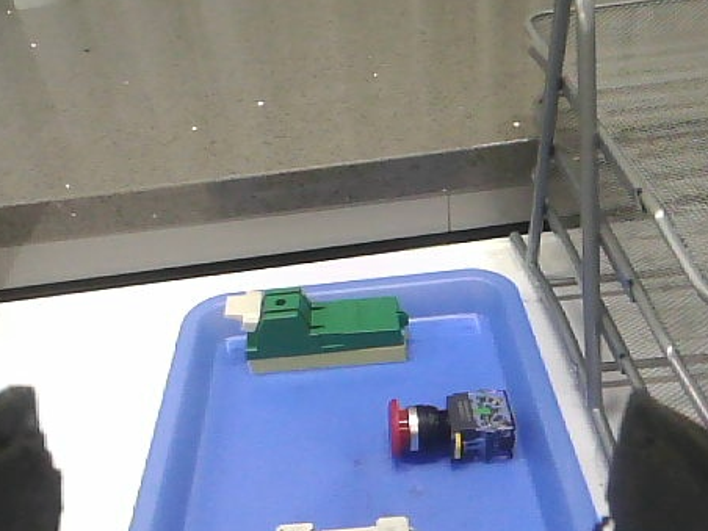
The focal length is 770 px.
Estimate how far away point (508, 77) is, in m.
0.741
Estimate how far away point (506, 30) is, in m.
0.848
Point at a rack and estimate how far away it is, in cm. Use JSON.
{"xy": [691, 137], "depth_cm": 47.8}
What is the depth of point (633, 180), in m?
0.384
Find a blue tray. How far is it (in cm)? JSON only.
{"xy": [252, 453], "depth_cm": 51.0}
